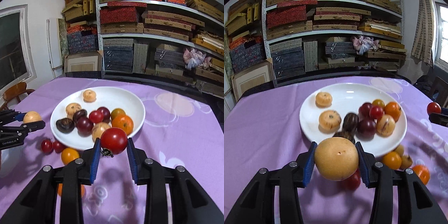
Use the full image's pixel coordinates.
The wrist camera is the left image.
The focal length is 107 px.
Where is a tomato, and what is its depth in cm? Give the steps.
Position in the image: (114, 140)
Endpoints: (108, 149), (121, 128)
Apparent size = sqrt((121 - 108)^2 + (149 - 128)^2) = 25 px
Actual size ≈ 2.7 cm
Depth = focal length * actual size / apparent size = 107 * 2.7 / 25 = 11.6 cm
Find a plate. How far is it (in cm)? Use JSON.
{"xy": [137, 111], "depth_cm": 28.2}
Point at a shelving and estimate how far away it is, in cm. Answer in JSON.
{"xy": [150, 43], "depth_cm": 107.4}
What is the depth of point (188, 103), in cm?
35.0
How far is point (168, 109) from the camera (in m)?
0.323
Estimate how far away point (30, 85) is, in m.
1.071
